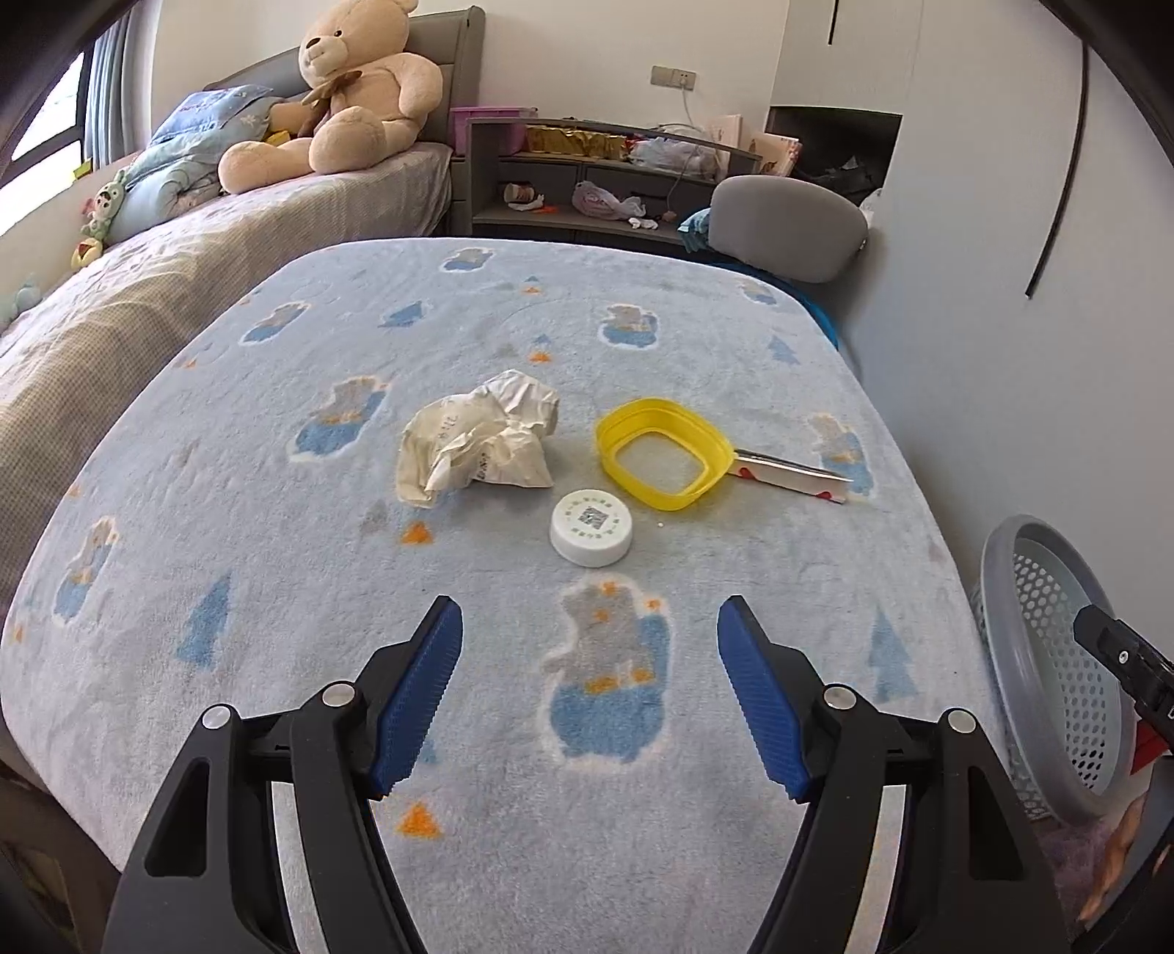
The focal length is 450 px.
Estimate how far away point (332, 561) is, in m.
0.19
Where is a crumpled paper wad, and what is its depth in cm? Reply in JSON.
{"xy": [481, 441], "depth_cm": 21.3}
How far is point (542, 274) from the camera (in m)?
0.43
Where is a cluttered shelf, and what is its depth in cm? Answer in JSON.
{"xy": [588, 183], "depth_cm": 112.2}
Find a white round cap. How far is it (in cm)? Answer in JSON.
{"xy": [591, 528], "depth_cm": 20.8}
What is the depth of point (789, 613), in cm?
20.1
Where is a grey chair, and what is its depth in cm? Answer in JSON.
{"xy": [785, 224], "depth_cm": 71.9}
